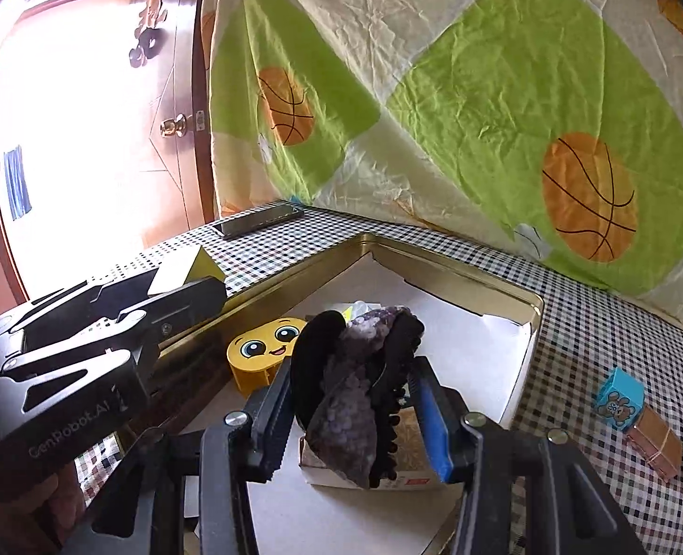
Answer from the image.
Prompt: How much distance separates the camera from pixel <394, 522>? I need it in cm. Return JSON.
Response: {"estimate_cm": 10.5}

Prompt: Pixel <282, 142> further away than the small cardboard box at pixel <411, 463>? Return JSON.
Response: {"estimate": true}

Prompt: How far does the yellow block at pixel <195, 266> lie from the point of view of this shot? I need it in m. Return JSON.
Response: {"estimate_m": 0.124}

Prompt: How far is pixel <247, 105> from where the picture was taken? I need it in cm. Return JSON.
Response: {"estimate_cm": 51.5}

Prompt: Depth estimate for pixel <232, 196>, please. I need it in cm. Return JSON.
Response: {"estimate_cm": 63.4}

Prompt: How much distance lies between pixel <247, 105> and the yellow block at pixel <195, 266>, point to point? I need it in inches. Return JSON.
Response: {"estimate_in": 21.6}

